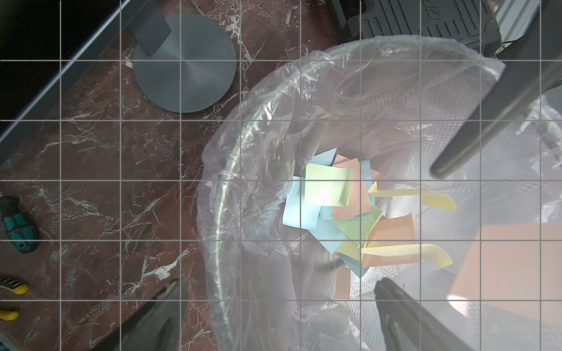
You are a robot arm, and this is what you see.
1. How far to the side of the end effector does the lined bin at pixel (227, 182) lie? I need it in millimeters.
29 millimetres to the left
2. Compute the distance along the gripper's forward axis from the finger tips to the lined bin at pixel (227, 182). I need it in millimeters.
31 millimetres
